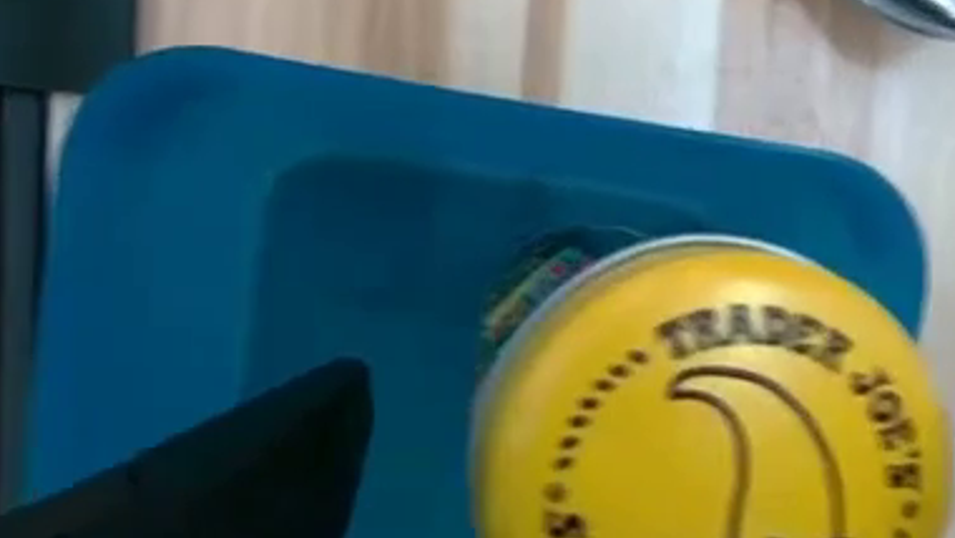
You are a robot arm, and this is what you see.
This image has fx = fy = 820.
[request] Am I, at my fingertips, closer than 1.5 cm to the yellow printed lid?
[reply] no
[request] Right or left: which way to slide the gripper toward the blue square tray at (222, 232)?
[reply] left
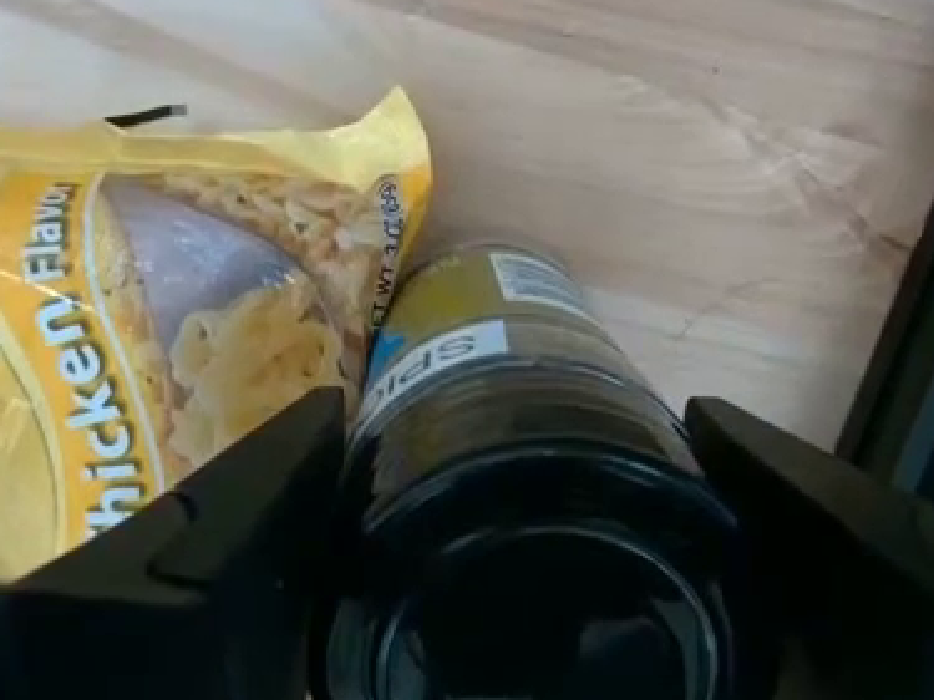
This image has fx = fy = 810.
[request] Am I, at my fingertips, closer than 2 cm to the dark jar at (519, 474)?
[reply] no
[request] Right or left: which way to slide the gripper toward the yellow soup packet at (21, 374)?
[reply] left
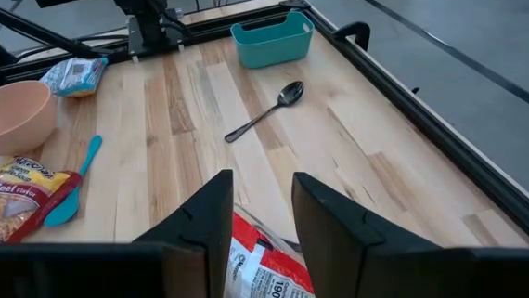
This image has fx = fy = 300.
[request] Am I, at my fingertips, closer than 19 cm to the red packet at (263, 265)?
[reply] yes
